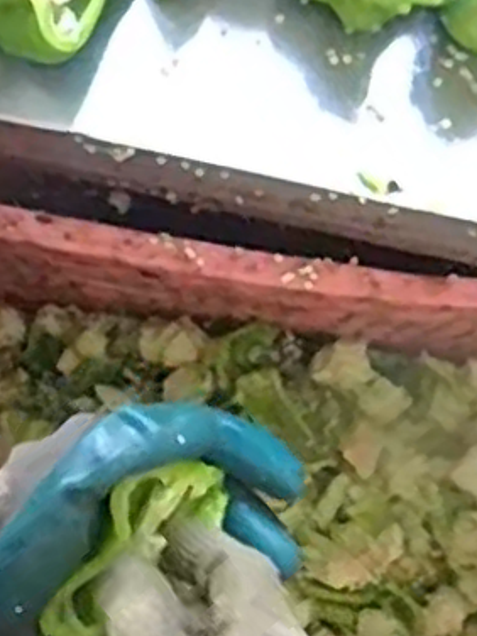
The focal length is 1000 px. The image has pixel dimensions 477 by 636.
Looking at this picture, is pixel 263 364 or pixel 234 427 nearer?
pixel 234 427

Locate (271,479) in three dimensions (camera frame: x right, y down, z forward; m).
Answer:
(0.013, 0.065, 0.400)

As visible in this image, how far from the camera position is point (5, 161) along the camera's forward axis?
50.1 centimetres

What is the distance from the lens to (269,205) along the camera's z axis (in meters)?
0.49

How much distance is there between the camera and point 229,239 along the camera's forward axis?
1.704 feet

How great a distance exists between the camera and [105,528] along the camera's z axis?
1.209ft

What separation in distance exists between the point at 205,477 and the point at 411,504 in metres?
0.33

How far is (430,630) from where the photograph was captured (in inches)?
26.65

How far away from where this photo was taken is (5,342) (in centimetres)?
72.6

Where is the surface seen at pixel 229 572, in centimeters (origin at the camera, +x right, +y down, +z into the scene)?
(-0.3, 9.2, 35.2)

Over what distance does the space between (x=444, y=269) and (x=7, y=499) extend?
26.7cm

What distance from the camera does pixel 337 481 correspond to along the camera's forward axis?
672 millimetres

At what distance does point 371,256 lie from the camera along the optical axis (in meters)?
0.52

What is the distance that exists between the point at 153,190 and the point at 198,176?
3.2 centimetres

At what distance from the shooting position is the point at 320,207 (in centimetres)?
48.7

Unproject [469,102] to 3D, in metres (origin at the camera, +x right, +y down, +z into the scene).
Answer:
(0.108, -0.100, 0.492)

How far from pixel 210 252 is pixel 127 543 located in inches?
7.27

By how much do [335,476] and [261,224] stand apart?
9.11 inches

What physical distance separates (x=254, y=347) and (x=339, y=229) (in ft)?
0.63
